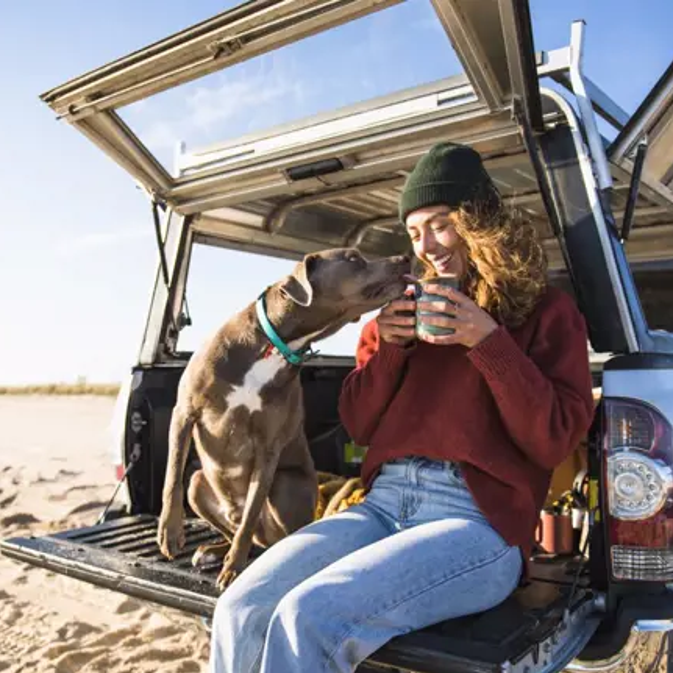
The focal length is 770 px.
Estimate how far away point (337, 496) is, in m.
3.796
